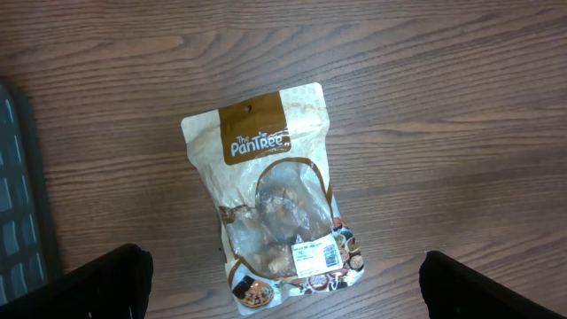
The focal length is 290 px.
The white barcode label at (315, 253) measures 0.047 meters across.
The real-world distance between the white barcode label at (315, 253) and the packet at (257, 151) is approximately 0.123 meters.
